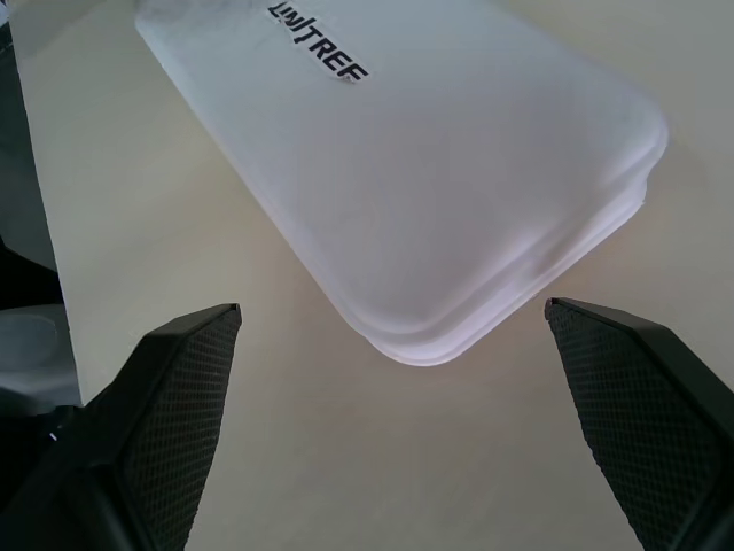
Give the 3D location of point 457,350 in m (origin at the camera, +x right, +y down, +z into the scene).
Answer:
(0.025, 0.020, 0.119)

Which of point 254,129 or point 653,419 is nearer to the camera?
point 653,419

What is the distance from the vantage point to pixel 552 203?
4.31 inches

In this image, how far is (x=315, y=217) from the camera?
0.124m

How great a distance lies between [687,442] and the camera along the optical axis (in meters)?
0.061

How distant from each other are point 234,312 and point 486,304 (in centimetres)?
5.8

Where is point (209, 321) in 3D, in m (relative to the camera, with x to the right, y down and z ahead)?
(-0.028, 0.009, 0.083)

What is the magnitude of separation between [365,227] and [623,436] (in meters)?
0.073

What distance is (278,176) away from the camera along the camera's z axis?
136 mm

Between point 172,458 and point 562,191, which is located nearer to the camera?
point 172,458

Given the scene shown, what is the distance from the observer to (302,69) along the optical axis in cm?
15.8

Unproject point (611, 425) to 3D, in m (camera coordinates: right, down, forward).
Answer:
(0.043, 0.026, 0.077)

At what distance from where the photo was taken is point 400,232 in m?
0.115

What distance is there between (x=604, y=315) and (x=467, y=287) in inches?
1.22

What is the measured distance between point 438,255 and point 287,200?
0.048m

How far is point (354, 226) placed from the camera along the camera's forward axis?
11.9 cm

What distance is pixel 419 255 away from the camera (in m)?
0.111

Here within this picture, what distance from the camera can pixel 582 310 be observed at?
8.9cm

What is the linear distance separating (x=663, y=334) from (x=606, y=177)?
0.052 m

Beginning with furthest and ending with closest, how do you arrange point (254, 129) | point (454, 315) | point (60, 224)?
point (60, 224) → point (254, 129) → point (454, 315)

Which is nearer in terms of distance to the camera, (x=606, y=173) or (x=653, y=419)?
(x=653, y=419)

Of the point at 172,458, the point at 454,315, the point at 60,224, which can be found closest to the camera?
the point at 172,458
